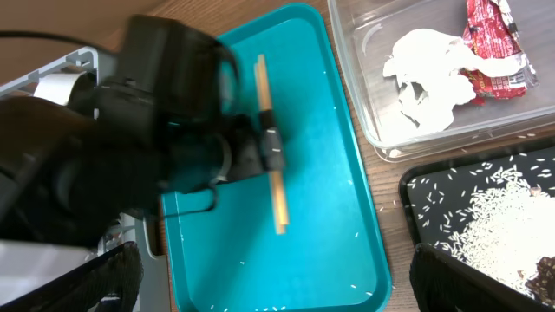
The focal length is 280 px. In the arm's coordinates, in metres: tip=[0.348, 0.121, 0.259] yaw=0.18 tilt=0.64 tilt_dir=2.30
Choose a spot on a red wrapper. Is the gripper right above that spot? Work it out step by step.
Red wrapper: at (490, 35)
Going straight down, the gripper lands at: (354, 205)
Error right in the picture ≈ 0.140 m
Error up in the picture ≈ 0.175 m
Picture right, in the arm's axes = (cos(yaw), sin(yaw)) = (cos(0.18), sin(0.18)) = (0.984, 0.179)
Picture up, in the arm's axes = (-sin(yaw), cos(yaw)) = (-0.179, 0.984)
Move = error right · picture right + error up · picture up = 0.140 · (0.984, 0.179) + 0.175 · (-0.179, 0.984) = (0.106, 0.197) m
New position = tip + move = (0.348, 0.121) + (0.106, 0.197) = (0.454, 0.318) m
Length of the move = √(0.106² + 0.197²) = 0.224 m
Lined up (within 0.02 m)? 0.224 ≥ 0.02, so no
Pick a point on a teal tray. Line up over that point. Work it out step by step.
Teal tray: at (245, 269)
Going straight down, the gripper lands at: (354, 205)
Error right in the picture ≈ -0.146 m
Error up in the picture ≈ -0.091 m
Picture right, in the arm's axes = (cos(yaw), sin(yaw)) = (cos(0.18), sin(0.18)) = (0.984, 0.179)
Picture up, in the arm's axes = (-sin(yaw), cos(yaw)) = (-0.179, 0.984)
Move = error right · picture right + error up · picture up = -0.146 · (0.984, 0.179) + (-0.091) · (-0.179, 0.984) = (-0.127, -0.116) m
New position = tip + move = (0.348, 0.121) + (-0.127, -0.116) = (0.221, 0.005) m
Length of the move = √((-0.127)² + (-0.116)²) = 0.172 m
Lined up already (within 0.02 m)? 0.172 ≥ 0.02, so no
